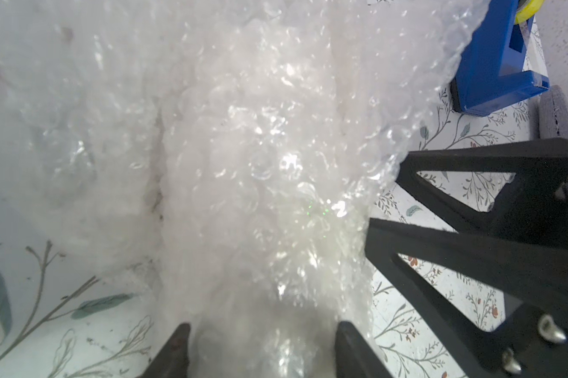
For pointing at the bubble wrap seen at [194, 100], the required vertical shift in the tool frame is up.
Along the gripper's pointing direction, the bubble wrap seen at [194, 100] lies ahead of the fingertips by 3 cm.
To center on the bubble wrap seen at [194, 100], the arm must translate left.
